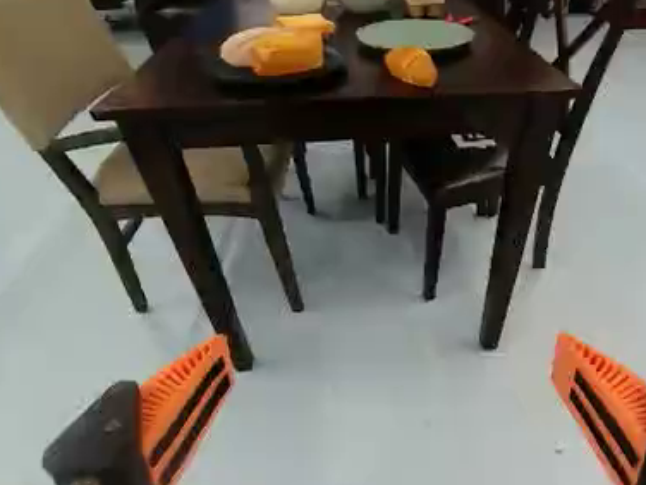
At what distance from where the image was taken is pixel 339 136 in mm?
741

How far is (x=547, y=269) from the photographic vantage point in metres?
1.321

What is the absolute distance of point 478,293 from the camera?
4.172ft

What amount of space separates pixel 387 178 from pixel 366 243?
0.251 m

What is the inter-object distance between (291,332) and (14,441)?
0.702m

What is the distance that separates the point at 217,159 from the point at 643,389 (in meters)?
1.143

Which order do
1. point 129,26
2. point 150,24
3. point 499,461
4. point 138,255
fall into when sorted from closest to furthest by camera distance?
point 499,461
point 138,255
point 150,24
point 129,26

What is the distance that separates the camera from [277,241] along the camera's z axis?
45.63 inches

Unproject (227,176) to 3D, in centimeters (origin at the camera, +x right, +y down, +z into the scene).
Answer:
(-23.4, -16.4, 109.7)

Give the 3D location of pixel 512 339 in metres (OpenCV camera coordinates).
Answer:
(0.556, 0.286, 1.121)

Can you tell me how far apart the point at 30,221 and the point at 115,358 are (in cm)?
94.5

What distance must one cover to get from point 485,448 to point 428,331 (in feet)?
1.211

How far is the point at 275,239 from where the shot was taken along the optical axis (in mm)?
1154

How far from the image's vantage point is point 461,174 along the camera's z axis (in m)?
1.023

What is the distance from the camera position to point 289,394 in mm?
1085

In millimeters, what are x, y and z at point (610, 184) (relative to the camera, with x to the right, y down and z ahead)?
(1300, -267, 1685)

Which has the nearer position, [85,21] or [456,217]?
[85,21]

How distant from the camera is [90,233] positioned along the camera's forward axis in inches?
68.86

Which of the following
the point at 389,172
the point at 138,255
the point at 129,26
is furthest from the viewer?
the point at 129,26

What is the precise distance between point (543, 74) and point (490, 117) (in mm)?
141

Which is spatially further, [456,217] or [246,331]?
[456,217]

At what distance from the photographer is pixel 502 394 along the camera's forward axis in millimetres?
995

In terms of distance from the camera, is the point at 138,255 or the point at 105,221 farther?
the point at 138,255
